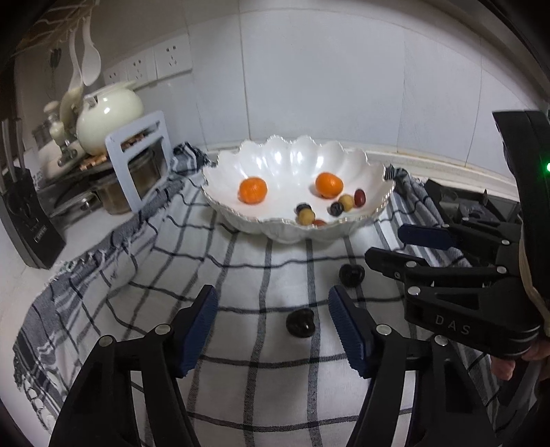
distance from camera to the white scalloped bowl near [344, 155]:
0.370 m
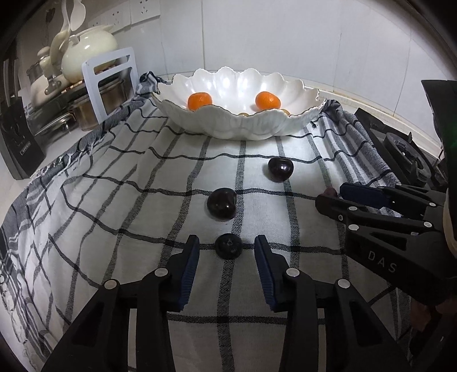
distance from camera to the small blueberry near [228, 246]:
0.131 m
